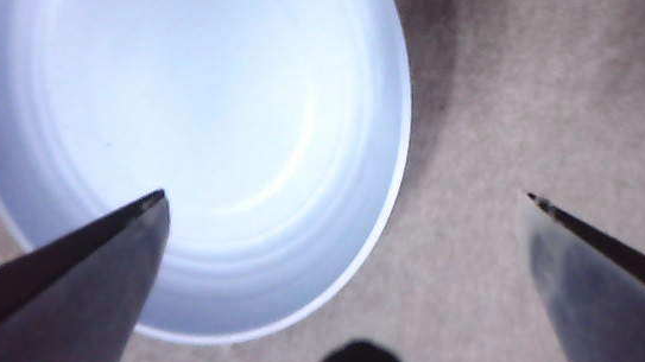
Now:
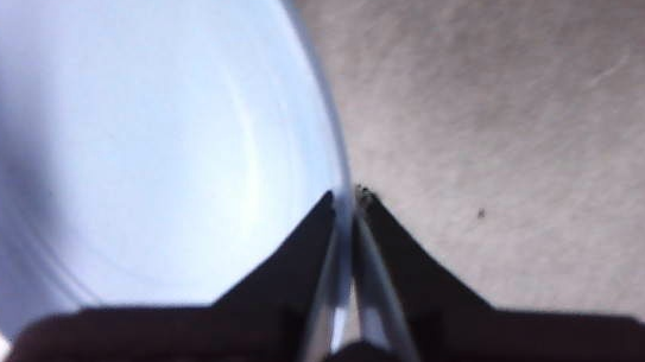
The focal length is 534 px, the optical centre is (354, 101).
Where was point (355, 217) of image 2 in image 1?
on the gripper
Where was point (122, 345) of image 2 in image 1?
on the gripper
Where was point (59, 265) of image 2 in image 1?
out of view
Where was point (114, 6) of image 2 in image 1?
out of view
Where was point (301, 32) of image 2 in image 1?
moved
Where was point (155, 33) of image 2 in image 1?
out of view
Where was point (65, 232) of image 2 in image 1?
out of view
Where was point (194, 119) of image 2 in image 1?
out of view
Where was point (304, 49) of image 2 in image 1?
moved
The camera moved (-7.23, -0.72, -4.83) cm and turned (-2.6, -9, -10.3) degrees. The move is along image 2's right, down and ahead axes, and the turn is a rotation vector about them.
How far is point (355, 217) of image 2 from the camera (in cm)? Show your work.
In image 1: it moves with the camera, so can't triangulate
Depth ≈ 11.4 cm
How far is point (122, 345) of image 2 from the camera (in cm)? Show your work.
In image 1: it moves with the camera, so can't triangulate
Depth ≈ 5.3 cm
